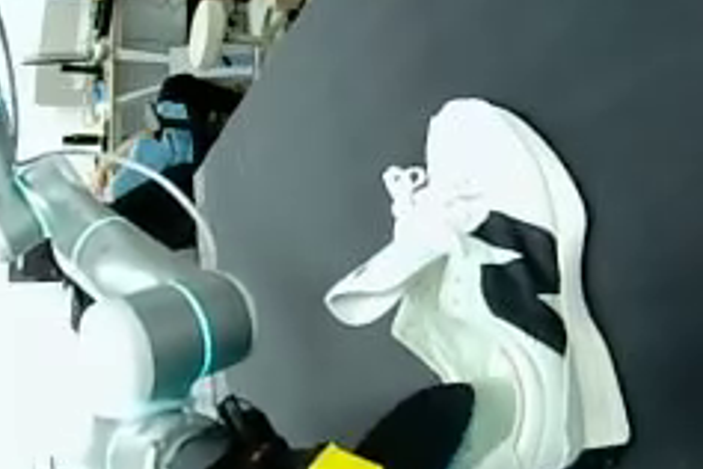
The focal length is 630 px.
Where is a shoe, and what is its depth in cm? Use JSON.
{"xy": [476, 271], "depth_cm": 39.1}
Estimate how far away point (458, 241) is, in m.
0.400
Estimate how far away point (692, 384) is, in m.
0.351
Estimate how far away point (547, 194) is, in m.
0.416
